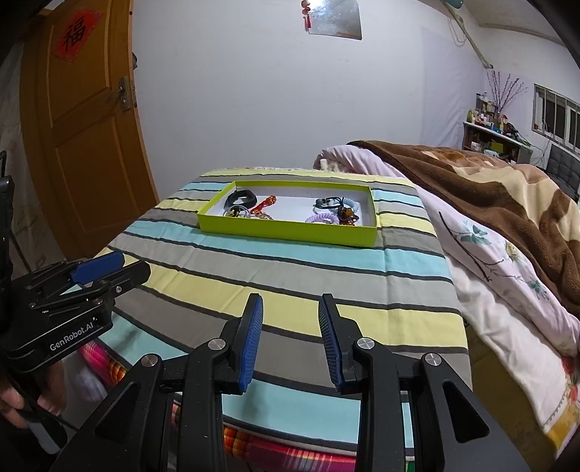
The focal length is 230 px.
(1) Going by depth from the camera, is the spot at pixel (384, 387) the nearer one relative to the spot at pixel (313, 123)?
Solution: Yes.
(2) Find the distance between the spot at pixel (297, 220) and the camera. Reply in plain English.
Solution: The estimated depth of the spot at pixel (297, 220) from the camera is 37.4 cm.
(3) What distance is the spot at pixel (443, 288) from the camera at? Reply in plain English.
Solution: From the lens, the spot at pixel (443, 288) is about 22.7 cm away.
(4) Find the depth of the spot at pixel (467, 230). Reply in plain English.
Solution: Looking through the camera, the spot at pixel (467, 230) is about 38.8 cm away.
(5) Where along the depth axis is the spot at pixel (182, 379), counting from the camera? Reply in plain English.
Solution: The spot at pixel (182, 379) is at a depth of 6.1 cm.
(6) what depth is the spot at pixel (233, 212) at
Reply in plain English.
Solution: The spot at pixel (233, 212) lies at roughly 38.1 cm from the camera.
